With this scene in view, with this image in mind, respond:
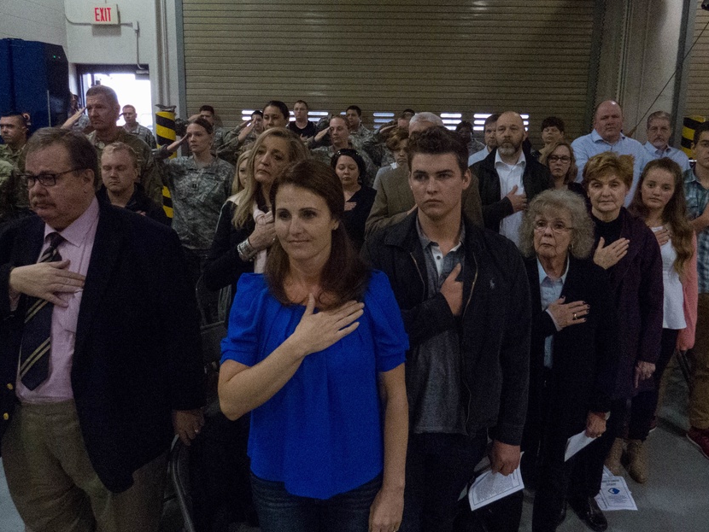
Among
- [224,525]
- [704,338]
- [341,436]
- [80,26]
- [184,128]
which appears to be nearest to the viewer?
[341,436]

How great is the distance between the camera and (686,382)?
4381 millimetres

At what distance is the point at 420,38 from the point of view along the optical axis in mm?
7913

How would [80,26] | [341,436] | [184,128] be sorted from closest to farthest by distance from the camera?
[341,436]
[184,128]
[80,26]

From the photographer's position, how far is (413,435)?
186cm

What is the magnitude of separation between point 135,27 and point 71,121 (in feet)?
17.0

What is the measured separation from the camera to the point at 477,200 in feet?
9.32

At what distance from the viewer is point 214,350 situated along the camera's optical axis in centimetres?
234

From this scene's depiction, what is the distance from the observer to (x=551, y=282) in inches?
93.8

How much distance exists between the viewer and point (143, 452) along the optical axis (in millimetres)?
1898

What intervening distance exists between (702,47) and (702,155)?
4.72 m

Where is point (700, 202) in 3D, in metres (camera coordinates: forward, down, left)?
(3.43, -0.38, -2.10)

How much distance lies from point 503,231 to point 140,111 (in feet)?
30.0

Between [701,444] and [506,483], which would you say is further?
[701,444]

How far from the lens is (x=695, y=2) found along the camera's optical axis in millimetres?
6288

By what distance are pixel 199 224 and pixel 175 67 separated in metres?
4.91

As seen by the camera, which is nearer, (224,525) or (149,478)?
(149,478)

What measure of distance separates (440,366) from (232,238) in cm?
120

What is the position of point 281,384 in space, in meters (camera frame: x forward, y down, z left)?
(1.38, 0.29, 0.18)

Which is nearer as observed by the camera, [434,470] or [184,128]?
[434,470]

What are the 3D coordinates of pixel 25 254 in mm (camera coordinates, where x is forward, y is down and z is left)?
(1828, -39, 1052)

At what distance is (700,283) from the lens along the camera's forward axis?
3.43 m

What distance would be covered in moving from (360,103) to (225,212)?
19.4 feet
